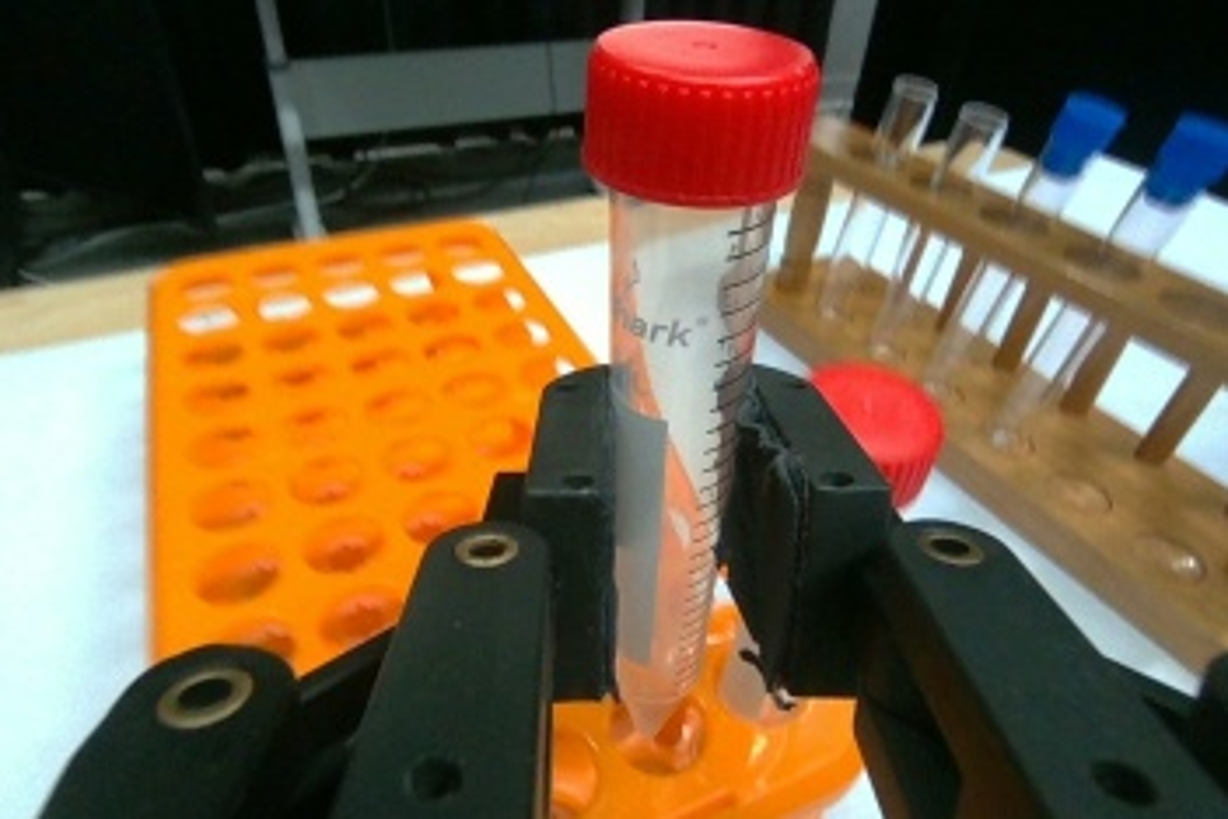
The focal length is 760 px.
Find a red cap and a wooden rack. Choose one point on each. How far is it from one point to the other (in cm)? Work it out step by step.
Red cap: at (701, 85), depth ≈ 5.5 cm
Wooden rack: at (1177, 544), depth ≈ 23.0 cm
Difference in the image plane ≈ 18.1 cm
Depth difference = 23.0 - 5.5 = 17.5 cm
Total distance = sqrt(difference in the image plane^2 + depth difference^2) = sqrt(18.1^2 + 17.5^2) = 25.2 cm
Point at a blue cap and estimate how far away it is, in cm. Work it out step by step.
Position in the image: (1205, 141)
Edge pixels: (1167, 145), (1217, 176)
Size in the image = sqrt((1217 - 1167)^2 + (176 - 145)^2) = 59 px
Real size ≈ 1.5 cm
Depth = focal length * real size / size in the image = 760 * 1.5 / 59 = 19.3 cm
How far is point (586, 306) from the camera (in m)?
0.351
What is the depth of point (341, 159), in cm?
205.0
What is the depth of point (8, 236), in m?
1.542
